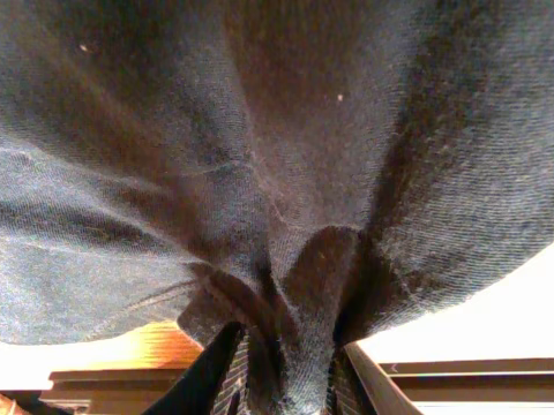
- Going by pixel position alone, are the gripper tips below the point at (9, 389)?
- no
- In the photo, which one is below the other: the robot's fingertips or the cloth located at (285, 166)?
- the robot's fingertips
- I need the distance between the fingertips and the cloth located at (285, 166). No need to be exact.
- 4 cm
